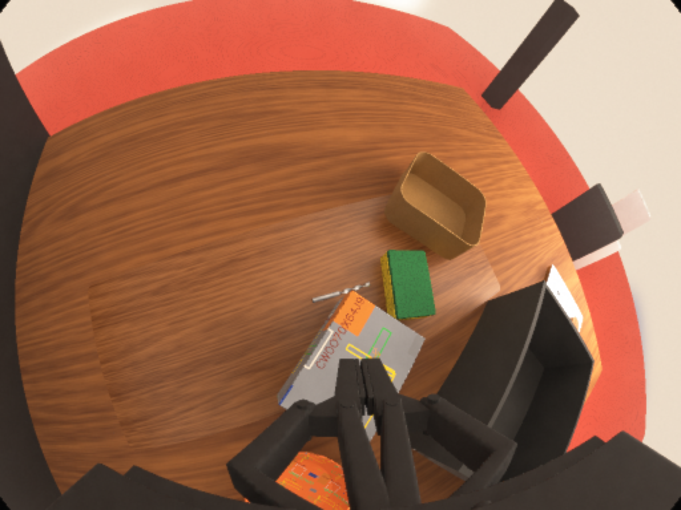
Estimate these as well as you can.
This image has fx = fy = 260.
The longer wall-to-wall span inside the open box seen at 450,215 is 150 millimeters.
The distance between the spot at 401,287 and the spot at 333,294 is 91 millimeters.
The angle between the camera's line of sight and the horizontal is 64 deg.
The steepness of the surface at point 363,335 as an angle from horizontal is 0 deg.
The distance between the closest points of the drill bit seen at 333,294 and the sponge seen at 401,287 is 22 millimeters.
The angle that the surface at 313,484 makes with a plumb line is 90 deg.
